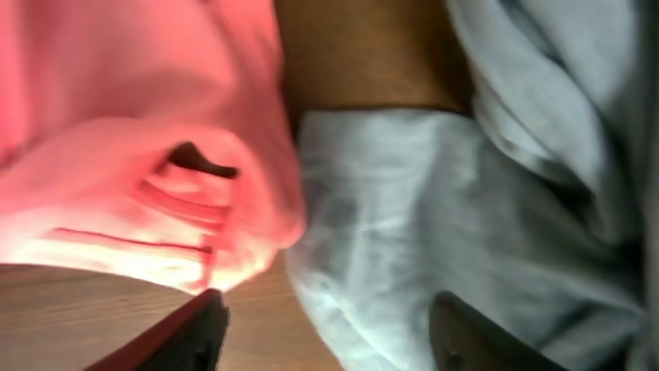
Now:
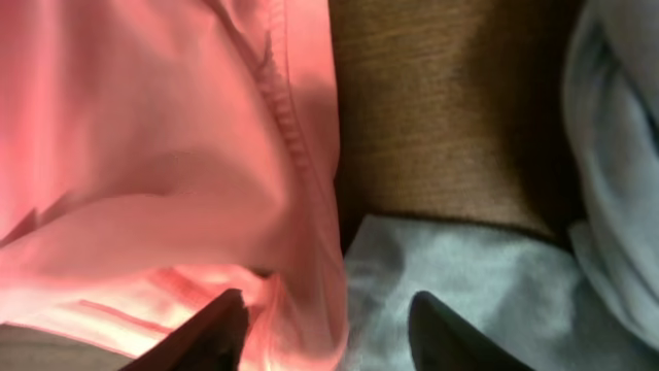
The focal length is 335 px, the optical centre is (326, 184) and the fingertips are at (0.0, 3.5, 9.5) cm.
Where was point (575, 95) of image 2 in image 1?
out of view
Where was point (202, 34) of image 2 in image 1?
out of view
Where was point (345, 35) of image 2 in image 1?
out of view
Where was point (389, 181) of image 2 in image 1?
[325, 81]
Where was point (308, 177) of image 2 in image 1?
[256, 75]
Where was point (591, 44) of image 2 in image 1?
out of view
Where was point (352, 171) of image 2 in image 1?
[293, 76]
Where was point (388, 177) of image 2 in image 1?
[324, 77]
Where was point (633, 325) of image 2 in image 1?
[509, 150]
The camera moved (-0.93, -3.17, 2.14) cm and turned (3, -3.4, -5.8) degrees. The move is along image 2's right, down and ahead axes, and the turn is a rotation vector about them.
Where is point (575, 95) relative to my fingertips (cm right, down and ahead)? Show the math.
Match in image 1: out of view, so can't triangulate
Estimated depth ≈ 7.8 cm
Right of the camera = (x - centre x) · depth / focal length = (575 - 326) · 7.8 / 335 = 5.8 cm
Down from the camera = (y - centre y) · depth / focal length = (95 - 184) · 7.8 / 335 = -2.1 cm
Offset = (right, down, depth) - fingertips = (5.8, -2.1, 7.8) - (0.0, 3.5, 9.5) = (5.8, -5.6, -1.7) cm
Would the fingertips close on that exact spot? no
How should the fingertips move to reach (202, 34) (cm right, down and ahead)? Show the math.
Match in image 1: out of view, so can't triangulate
Estimated depth ≈ 10.6 cm
Right of the camera = (x - centre x) · depth / focal length = (202 - 326) · 10.6 / 335 = -3.9 cm
Down from the camera = (y - centre y) · depth / focal length = (34 - 184) · 10.6 / 335 = -4.7 cm
Offset = (right, down, depth) - fingertips = (-3.9, -4.7, 10.6) - (0.0, 3.5, 9.5) = (-3.9, -8.2, 1.1) cm
Would the fingertips close on that exact spot? no
